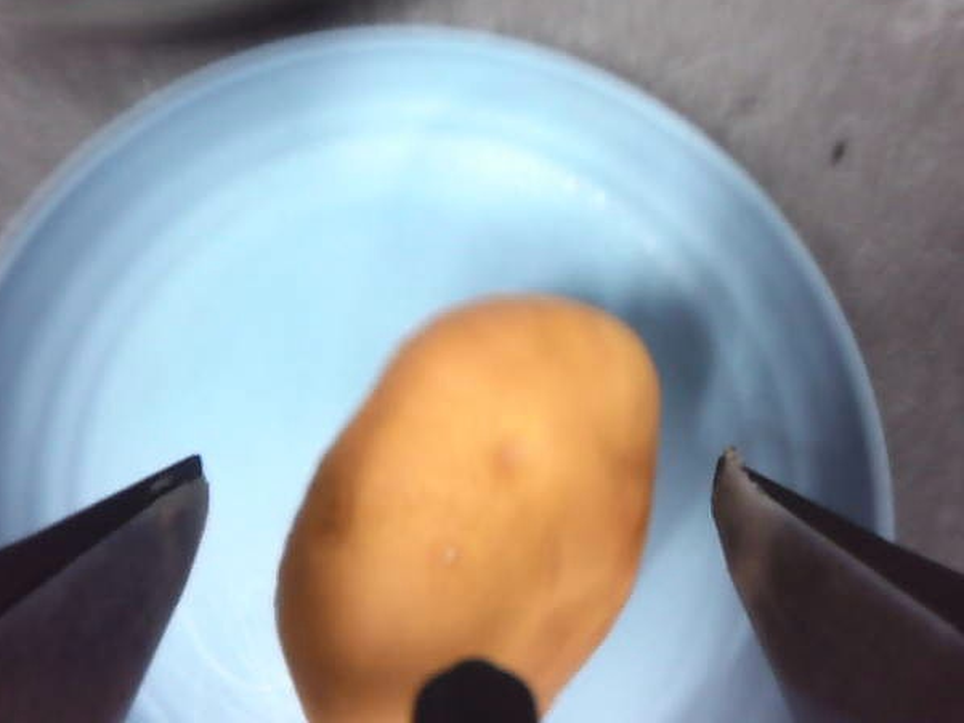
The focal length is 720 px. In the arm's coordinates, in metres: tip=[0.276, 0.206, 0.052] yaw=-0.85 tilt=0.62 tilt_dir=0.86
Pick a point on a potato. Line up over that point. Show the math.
Potato: pixel (483, 500)
Where the gripper would land: (463, 475)
Error right in the picture ≈ 0.005 m
Error up in the picture ≈ -0.005 m
Picture right, in the arm's axes = (cos(yaw), sin(yaw)) = (cos(-0.85), sin(-0.85)) = (0.660, -0.751)
Picture up, in the arm's axes = (-sin(yaw), cos(yaw)) = (0.751, 0.660)
Move = error right × picture right + error up × picture up = 0.005 × (0.660, -0.751) + (-0.005) × (0.751, 0.660) = (0.000, -0.007) m
New position = tip + move = (0.276, 0.206) + (0.000, -0.007) = (0.276, 0.199) m
Distance to move = √(0.000² + (-0.007)²) = 0.007 m
Lined up before the move (within 0.02 m)? 0.007 < 0.02, so yes
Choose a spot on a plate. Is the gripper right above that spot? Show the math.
Plate: pixel (260, 242)
Where the gripper would land: (463, 475)
Error right in the picture ≈ -0.053 m
Error up in the picture ≈ 0.057 m
Picture right, in the arm's axes = (cos(yaw), sin(yaw)) = (cos(-0.85), sin(-0.85)) = (0.660, -0.751)
Picture up, in the arm's axes = (-sin(yaw), cos(yaw)) = (0.751, 0.660)
Move = error right × picture right + error up × picture up = -0.053 × (0.660, -0.751) + 0.057 × (0.751, 0.660) = (0.008, 0.077) m
New position = tip + move = (0.276, 0.206) + (0.008, 0.077) = (0.284, 0.283) m
Distance to move = √(0.008² + 0.077²) = 0.077 m
Lined up (within 0.02 m)? 0.077 ≥ 0.02, so no
